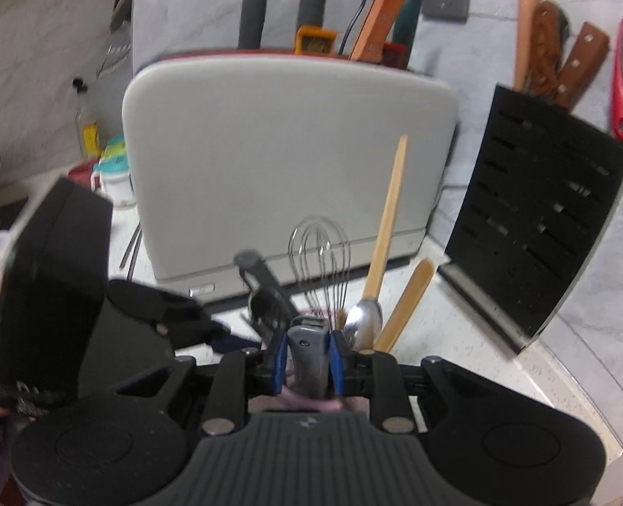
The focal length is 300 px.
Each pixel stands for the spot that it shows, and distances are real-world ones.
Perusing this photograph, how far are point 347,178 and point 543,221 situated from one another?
20.9 cm

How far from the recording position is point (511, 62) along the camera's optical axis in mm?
247

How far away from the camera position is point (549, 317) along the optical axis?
24.3 cm

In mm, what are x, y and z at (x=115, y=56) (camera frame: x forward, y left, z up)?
(424, 392, 402)

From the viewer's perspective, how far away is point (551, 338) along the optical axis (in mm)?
272

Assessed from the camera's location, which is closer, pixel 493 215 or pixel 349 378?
pixel 349 378

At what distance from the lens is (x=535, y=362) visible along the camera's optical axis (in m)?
0.284

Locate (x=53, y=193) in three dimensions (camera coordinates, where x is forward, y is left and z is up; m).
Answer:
(0.086, 0.101, 0.025)

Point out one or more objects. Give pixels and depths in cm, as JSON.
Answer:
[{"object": "grey-handled utensil", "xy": [308, 354], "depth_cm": 12.7}]

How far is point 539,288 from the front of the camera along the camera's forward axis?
24.3 cm

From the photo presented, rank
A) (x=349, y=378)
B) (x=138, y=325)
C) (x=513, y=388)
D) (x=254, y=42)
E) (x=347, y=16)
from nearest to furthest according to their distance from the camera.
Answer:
(x=349, y=378) < (x=138, y=325) < (x=254, y=42) < (x=513, y=388) < (x=347, y=16)

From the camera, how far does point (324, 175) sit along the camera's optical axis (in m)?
0.303

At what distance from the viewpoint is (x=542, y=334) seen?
0.286 metres

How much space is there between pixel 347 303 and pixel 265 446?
1.111 ft

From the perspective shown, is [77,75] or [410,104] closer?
[410,104]

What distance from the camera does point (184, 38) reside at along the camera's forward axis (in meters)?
0.271

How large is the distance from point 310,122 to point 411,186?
0.171 meters

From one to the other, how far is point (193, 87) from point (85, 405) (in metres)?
0.224
